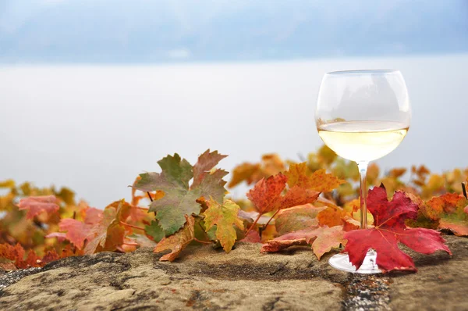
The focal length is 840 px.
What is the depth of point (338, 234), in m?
0.88
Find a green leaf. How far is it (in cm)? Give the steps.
Location: (181, 188)
Endpoints: (150, 211), (223, 156)
Apparent span = sqrt((223 - 150)^2 + (211 - 156)^2) = 91 px
Physical span ≈ 10.2 cm
Depth = focal length * physical span / apparent span = 840 * 10.2 / 91 = 94.2 cm
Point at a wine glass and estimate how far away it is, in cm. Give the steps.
Location: (362, 129)
Endpoints: (356, 271), (365, 71)
Apparent span = sqrt((365 - 356)^2 + (271 - 71)^2) = 200 px
Physical span ≈ 20.7 cm
Depth = focal length * physical span / apparent span = 840 * 20.7 / 200 = 86.9 cm
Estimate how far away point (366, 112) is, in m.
0.87
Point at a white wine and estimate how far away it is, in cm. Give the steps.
Location: (363, 138)
Endpoints: (321, 138), (404, 137)
Apparent span = sqrt((404 - 321)^2 + (138 - 137)^2) = 83 px
Physical span ≈ 8.5 cm
Depth = focal length * physical span / apparent span = 840 * 8.5 / 83 = 86.0 cm
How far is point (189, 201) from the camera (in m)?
0.92
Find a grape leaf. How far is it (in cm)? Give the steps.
Location: (391, 234)
Endpoints: (346, 232), (443, 239)
Apparent span = sqrt((443 - 346)^2 + (239 - 232)^2) = 97 px
Physical span ≈ 9.5 cm
Depth = focal length * physical span / apparent span = 840 * 9.5 / 97 = 82.3 cm
